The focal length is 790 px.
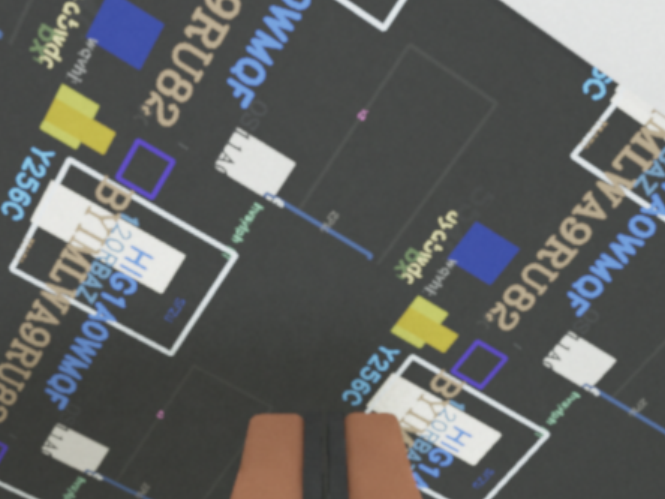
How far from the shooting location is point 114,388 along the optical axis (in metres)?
0.125

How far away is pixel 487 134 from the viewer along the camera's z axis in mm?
108

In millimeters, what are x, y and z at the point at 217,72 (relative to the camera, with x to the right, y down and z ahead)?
(-15, -24, 105)

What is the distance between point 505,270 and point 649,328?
2.5cm

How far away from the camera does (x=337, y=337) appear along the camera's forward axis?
121 millimetres

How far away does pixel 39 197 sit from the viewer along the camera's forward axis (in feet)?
0.368

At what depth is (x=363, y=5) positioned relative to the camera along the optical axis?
0.333 feet

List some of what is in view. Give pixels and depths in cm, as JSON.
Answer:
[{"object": "book", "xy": [295, 240], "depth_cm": 11.5}]

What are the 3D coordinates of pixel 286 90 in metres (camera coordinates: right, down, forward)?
(-0.006, -0.021, 0.106)

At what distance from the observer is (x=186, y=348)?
122 millimetres

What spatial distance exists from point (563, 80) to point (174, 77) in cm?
5.2

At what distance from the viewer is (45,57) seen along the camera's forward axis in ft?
0.342

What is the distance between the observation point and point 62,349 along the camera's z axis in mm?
122
